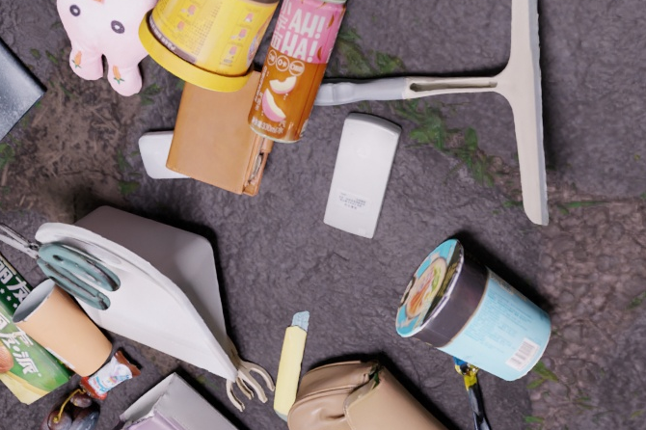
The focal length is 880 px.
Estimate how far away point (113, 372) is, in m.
1.204
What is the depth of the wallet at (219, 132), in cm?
92.0
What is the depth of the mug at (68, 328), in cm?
117.1
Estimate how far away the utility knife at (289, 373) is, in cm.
107.3
